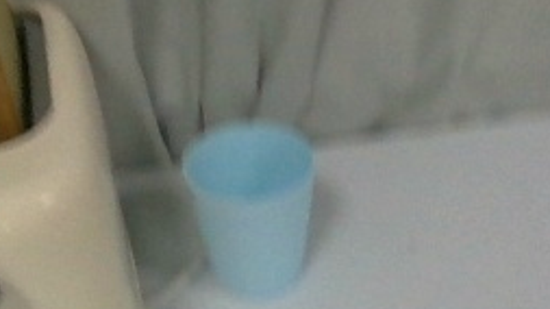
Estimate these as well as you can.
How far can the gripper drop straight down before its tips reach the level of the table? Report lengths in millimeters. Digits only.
312
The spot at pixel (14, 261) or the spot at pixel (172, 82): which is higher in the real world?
spot at pixel (14, 261)
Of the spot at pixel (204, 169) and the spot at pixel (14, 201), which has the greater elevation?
spot at pixel (14, 201)
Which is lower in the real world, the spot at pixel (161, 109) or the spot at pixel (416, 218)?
spot at pixel (416, 218)
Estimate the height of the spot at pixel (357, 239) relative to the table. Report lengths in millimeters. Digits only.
0
